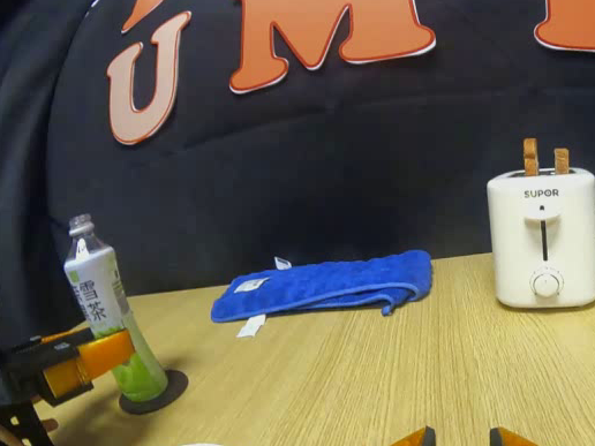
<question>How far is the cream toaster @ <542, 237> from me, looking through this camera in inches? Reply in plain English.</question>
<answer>The camera sees the cream toaster @ <542, 237> at a depth of 13.5 in.</answer>
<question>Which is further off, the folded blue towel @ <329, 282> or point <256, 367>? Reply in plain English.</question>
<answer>Of the folded blue towel @ <329, 282> and point <256, 367>, the camera is farther from the folded blue towel @ <329, 282>.</answer>
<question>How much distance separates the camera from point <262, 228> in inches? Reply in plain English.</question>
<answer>The range from the camera to point <262, 228> is 30.4 in.</answer>
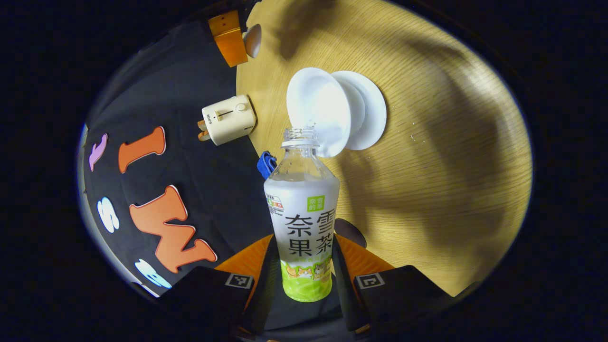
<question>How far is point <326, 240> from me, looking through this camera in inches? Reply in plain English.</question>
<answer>The camera sees point <326, 240> at a depth of 4.3 in.</answer>
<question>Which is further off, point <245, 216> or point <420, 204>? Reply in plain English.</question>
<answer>Of point <245, 216> and point <420, 204>, the camera is farther from point <245, 216>.</answer>
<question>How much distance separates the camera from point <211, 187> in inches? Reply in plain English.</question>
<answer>The range from the camera to point <211, 187> is 20.5 in.</answer>
